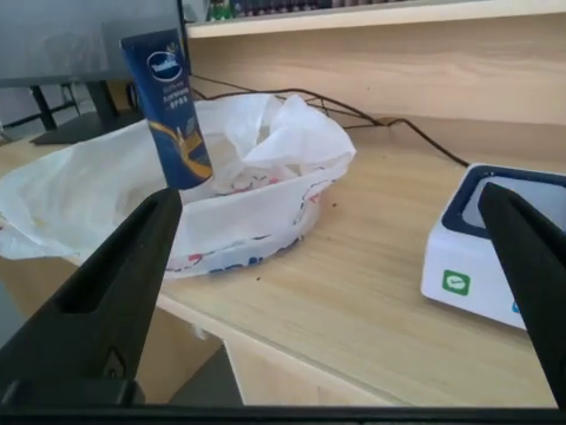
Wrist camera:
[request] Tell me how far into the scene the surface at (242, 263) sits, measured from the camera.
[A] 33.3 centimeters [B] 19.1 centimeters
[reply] A
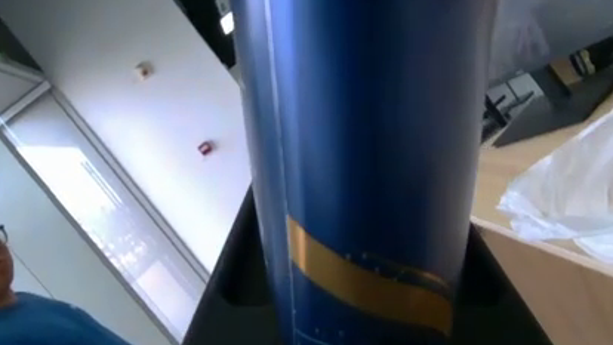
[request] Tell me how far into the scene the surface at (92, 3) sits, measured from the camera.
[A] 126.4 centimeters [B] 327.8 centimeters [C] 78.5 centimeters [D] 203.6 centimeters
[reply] B
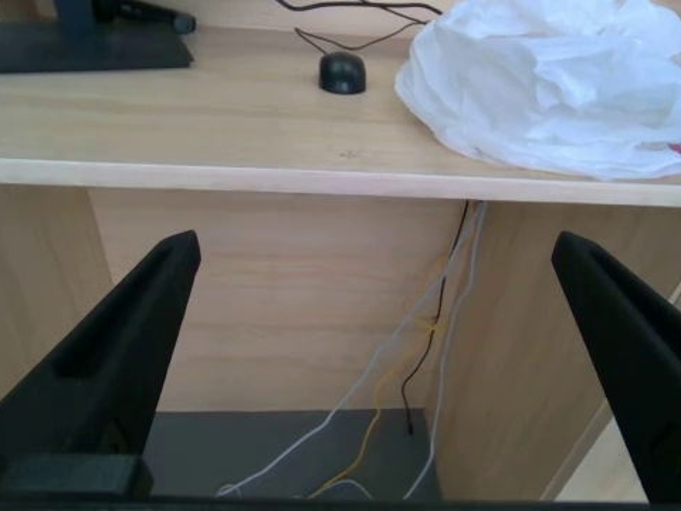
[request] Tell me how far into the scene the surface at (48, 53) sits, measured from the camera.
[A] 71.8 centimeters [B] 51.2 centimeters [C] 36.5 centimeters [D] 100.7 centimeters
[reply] B
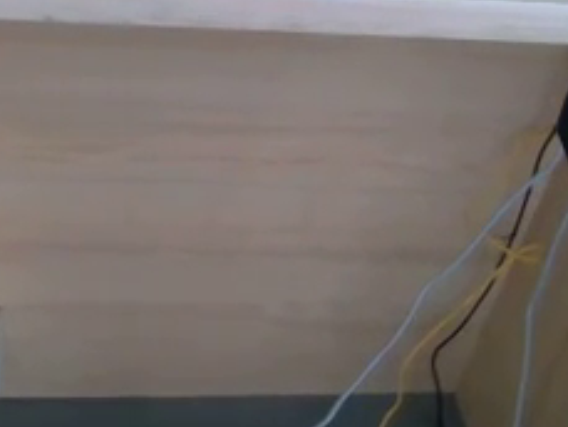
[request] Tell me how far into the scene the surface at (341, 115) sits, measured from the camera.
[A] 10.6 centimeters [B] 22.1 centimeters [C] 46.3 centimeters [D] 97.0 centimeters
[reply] D
